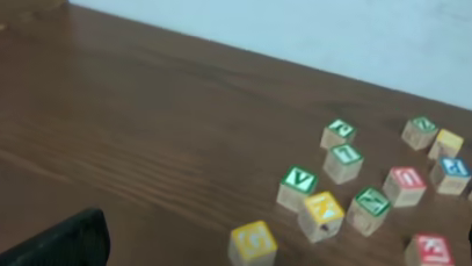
Determine the lateral and vertical displacement of the end effector required to align it with the yellow block @ (252, 235) in the tool frame.
Answer: 0.028 m left, 0.170 m down
Along the gripper's forward direction, how far do the fingertips have left to the yellow block @ (252, 235)?
Answer: 0.161 m
